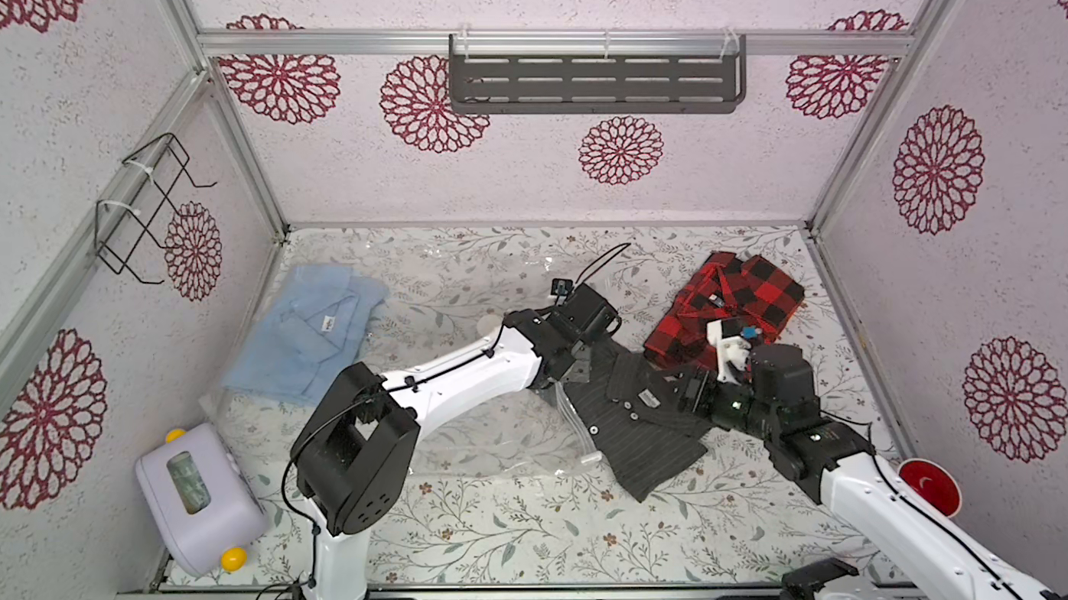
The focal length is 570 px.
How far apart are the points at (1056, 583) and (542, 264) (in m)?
0.876
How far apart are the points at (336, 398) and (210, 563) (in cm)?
44.8
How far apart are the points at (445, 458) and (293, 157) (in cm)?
66.2
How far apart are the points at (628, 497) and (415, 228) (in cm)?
69.9
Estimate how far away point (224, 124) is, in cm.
104.2
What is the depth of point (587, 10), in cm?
92.6
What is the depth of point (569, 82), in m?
0.948
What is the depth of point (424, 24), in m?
0.942
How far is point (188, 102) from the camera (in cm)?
90.8
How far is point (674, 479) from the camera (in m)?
0.881
